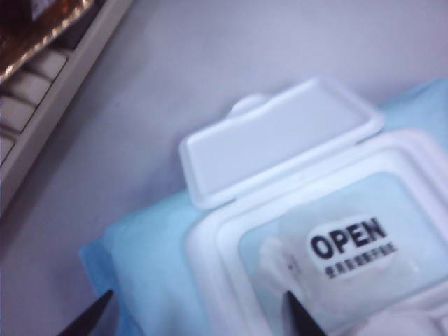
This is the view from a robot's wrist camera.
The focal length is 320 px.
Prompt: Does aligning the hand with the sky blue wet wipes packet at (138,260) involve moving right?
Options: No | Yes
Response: No

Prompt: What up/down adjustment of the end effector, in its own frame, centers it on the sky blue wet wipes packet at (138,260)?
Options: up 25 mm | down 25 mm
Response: down 25 mm

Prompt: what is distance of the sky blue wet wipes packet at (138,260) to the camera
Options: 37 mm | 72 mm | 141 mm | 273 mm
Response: 141 mm

